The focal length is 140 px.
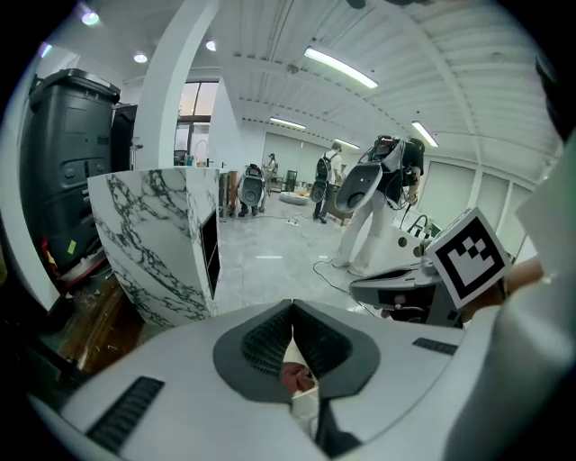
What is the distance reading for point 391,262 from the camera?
1354mm

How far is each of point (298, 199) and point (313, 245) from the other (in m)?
2.605

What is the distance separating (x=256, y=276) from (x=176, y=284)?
2.319 feet

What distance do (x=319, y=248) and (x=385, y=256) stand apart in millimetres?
823

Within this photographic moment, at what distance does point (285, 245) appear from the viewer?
170.4 cm

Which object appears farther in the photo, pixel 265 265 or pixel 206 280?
pixel 265 265

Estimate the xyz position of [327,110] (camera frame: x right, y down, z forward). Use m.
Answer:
(1.011, -3.418, 2.962)

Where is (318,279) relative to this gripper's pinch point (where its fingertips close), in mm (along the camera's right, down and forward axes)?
(245, 375, 1099)

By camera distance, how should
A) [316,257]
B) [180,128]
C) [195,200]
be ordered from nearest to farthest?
[195,200] → [316,257] → [180,128]

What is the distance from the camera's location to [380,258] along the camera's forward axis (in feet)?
4.665

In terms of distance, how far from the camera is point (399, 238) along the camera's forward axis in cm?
126.7

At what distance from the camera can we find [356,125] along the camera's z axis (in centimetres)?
329.4

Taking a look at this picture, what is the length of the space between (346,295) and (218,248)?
3.498 feet

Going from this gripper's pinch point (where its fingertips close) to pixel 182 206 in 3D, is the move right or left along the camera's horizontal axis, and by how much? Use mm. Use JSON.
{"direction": "left", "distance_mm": 332}

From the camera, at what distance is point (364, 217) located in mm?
1213

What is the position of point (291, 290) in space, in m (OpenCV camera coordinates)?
(0.004, 0.453, 1.033)

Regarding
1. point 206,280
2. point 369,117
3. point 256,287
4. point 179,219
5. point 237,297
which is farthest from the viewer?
point 369,117

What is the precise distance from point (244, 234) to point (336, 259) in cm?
120.4

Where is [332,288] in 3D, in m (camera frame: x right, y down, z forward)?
(0.369, 0.489, 1.128)

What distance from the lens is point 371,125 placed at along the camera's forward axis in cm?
301.7

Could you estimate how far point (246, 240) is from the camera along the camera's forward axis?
1.637 m

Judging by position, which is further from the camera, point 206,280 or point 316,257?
point 316,257

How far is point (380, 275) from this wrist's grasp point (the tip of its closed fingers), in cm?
15.1

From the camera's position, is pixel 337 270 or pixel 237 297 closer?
pixel 237 297

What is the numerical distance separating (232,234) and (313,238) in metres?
1.176

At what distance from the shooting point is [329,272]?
4.398ft

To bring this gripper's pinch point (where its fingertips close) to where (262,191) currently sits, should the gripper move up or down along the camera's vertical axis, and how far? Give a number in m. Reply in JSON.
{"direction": "up", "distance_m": 0.705}
